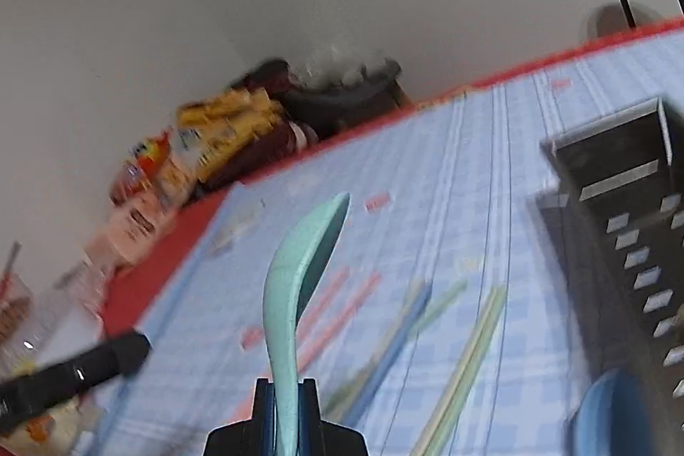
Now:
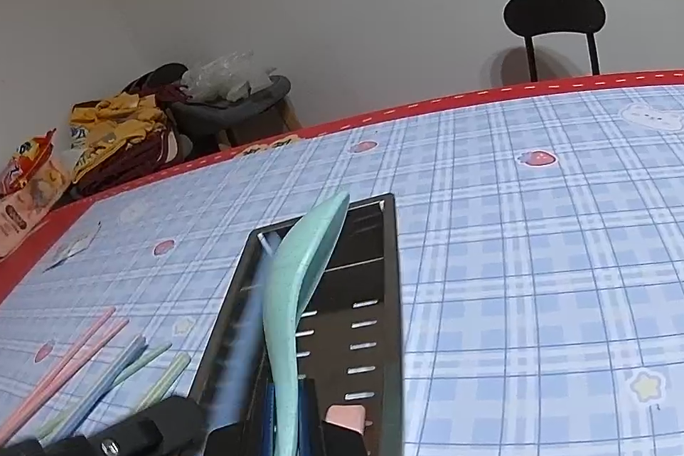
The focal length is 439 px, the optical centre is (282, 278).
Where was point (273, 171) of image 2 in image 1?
[471, 117]
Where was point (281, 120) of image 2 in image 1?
[396, 103]
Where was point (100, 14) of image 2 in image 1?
[187, 18]
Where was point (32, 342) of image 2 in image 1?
[226, 330]
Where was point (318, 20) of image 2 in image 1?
out of view
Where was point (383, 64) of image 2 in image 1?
[486, 36]
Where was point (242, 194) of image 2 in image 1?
[448, 141]
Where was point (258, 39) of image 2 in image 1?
[356, 25]
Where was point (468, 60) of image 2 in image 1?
[566, 22]
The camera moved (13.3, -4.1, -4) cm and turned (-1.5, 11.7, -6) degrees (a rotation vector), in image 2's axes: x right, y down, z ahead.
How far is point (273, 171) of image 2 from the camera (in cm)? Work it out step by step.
Same point in image 1: (471, 117)
Lens distortion: too large to triangulate
Depth by eye ~ 46.2 cm
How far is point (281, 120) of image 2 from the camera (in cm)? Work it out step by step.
Same point in image 1: (396, 103)
Lens distortion: too large to triangulate
Depth by eye ~ 116.4 cm
